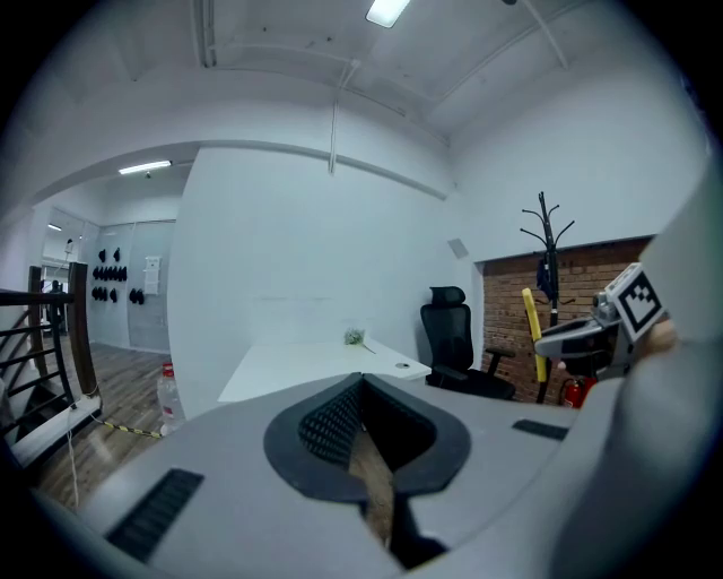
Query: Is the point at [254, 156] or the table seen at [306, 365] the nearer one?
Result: the table seen at [306, 365]
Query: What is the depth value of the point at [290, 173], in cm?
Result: ~104.8 centimeters
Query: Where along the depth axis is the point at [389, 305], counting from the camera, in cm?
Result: ~132.1 centimeters
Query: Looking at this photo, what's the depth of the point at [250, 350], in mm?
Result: ~842 millimeters
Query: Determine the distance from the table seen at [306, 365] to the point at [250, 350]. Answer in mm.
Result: ~400 millimeters
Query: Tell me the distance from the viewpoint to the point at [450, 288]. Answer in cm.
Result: ~138.1 centimeters
